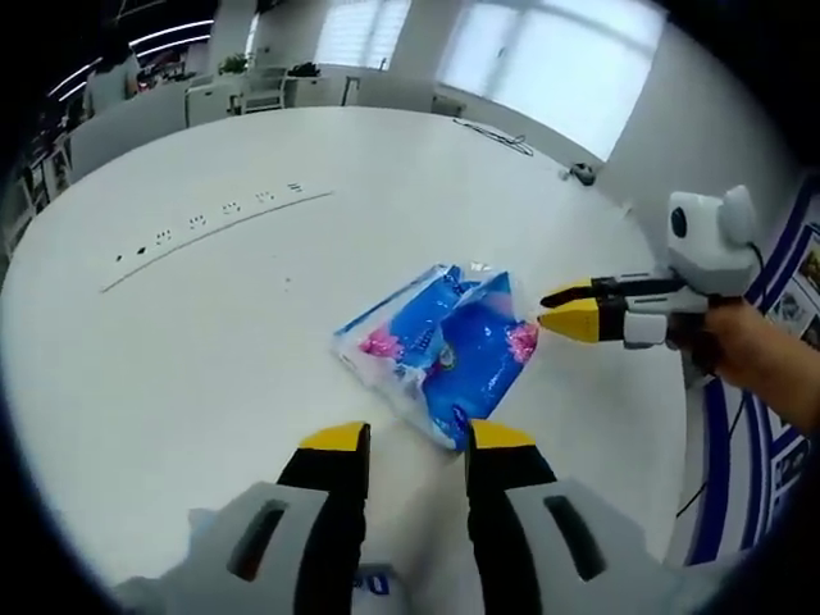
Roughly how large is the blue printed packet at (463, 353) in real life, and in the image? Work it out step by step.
Physical size ≈ 11.2 cm
Edge pixels: (396, 291), (505, 392)
Apparent size = √((505 − 396)² + (392 − 291)²) = 149 px
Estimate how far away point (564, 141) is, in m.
1.581
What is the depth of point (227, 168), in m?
0.284
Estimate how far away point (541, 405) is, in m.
0.180
